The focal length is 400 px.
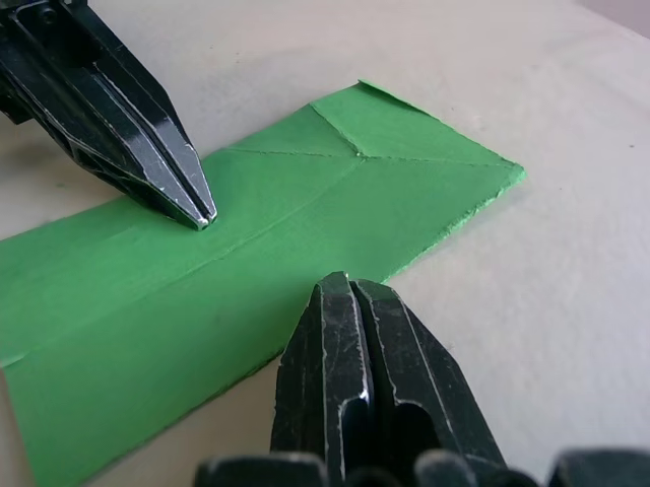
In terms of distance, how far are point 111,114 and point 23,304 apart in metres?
0.06

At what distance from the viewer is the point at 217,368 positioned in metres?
0.09

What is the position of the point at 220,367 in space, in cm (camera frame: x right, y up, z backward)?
(-2.5, -3.0, -9.4)

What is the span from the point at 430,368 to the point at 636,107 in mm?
160

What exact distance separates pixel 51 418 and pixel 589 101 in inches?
8.10

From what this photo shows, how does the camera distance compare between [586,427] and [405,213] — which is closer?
[586,427]

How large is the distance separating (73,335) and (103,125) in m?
0.06

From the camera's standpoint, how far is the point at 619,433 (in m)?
0.09

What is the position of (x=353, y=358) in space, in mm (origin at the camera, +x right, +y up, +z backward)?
(5, -19, -63)

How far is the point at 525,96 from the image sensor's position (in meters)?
0.16

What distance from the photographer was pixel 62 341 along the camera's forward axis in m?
0.10

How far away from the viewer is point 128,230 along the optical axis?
0.12 meters

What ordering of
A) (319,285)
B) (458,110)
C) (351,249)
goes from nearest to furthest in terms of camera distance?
(319,285) < (351,249) < (458,110)

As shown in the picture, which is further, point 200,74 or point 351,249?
point 200,74

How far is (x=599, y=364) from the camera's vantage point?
0.309 feet

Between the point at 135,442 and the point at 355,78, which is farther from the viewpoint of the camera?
the point at 355,78

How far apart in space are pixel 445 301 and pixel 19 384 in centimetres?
10.6

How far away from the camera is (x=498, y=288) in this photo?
10.7cm

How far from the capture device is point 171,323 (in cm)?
10.0

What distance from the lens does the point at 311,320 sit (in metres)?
0.07

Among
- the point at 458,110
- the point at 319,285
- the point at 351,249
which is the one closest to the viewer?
the point at 319,285

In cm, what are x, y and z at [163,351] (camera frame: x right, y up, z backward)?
(-3.9, -2.7, -9.5)
